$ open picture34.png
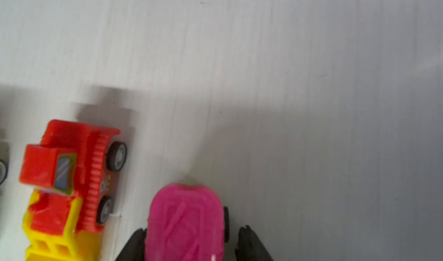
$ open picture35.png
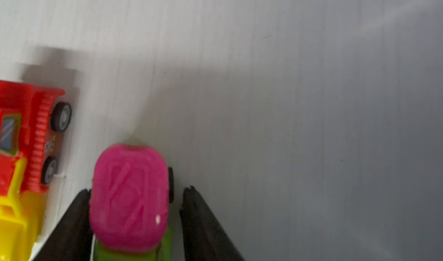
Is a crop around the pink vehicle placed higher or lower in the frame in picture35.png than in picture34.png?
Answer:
Higher
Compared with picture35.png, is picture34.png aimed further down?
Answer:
No
